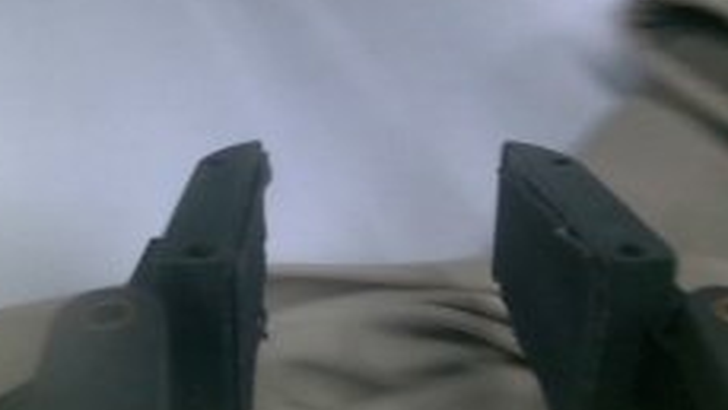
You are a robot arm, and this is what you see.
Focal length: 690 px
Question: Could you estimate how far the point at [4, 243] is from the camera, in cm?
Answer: 17.1 cm

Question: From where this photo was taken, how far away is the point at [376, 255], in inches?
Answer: 6.4 in

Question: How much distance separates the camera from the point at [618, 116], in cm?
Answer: 17.4 cm

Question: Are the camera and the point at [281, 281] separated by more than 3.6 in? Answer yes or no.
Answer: yes

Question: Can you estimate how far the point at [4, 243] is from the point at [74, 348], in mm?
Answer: 125 mm

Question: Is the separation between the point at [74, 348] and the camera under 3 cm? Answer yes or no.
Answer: no

